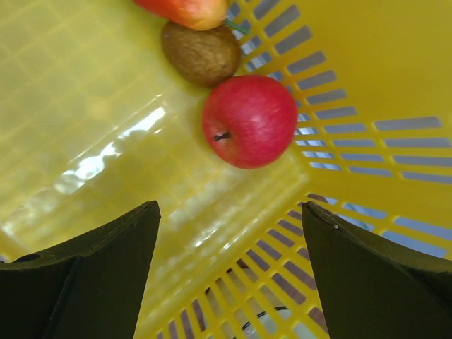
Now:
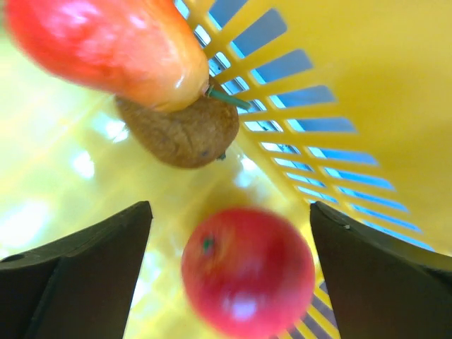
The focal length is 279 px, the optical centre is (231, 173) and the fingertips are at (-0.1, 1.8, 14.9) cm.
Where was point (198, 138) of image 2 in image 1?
[220, 55]
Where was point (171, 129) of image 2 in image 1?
[203, 50]
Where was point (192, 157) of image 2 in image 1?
[216, 69]
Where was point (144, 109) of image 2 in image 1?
[186, 35]
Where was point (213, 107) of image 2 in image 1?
[228, 37]
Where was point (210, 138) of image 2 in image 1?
[228, 56]
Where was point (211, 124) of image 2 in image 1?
[228, 47]
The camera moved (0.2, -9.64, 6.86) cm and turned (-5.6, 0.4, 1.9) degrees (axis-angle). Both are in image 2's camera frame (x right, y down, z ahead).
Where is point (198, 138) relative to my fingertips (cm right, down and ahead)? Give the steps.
Match in image 1: (220, 55)
Lens distortion: small
With the camera's turn undone = (220, 55) rotated by (5.6, -0.4, -1.9) degrees = (213, 22)
Disparity in y = 22 - 138 = -116 px
Pixels from centre = 22 - 173 = -151 px
Depth = (focal length * move down - pixels from centre * move ahead) / disparity = (279 * (-9.64) - (-151) * 6.86) / (-116) = (-2689.56 - (-1035.86)) / (-116) = -1653.7 / (-116) = 14.3 cm
Right of the camera = (x - centre x) * depth / focal length = (198 - 231) * 14.3 / 279 = -1.7 cm
Down from the camera = (y - centre y) * depth / focal length = (138 - 173) * 14.3 / 279 = -1.8 cm
From the fingertips = (right, down, depth) - fingertips = (-1.7, -1.8, 14.3) - (-0.1, 1.8, 14.9) = (-1.6, -3.6, -0.6) cm
If I closed now, would that point be between the fingertips? no
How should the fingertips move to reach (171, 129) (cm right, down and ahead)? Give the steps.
Match in image 1: (203, 50)
Lens distortion: small
With the camera's turn undone = (203, 50) rotated by (5.6, -0.4, -1.9) degrees = (195, 17)
Disparity in y = 17 - 129 = -112 px
Pixels from centre = 17 - 173 = -156 px
Depth = (focal length * move down - pixels from centre * move ahead) / disparity = (279 * (-9.64) - (-156) * 6.86) / (-112) = (-2689.56 - (-1070.16)) / (-112) = -1619.4 / (-112) = 14.5 cm
Right of the camera = (x - centre x) * depth / focal length = (171 - 231) * 14.5 / 279 = -3.1 cm
Down from the camera = (y - centre y) * depth / focal length = (129 - 173) * 14.5 / 279 = -2.3 cm
From the fingertips = (right, down, depth) - fingertips = (-3.1, -2.3, 14.5) - (-0.1, 1.8, 14.9) = (-3.0, -4.1, -0.4) cm
If I closed now, would that point be between the fingertips? no
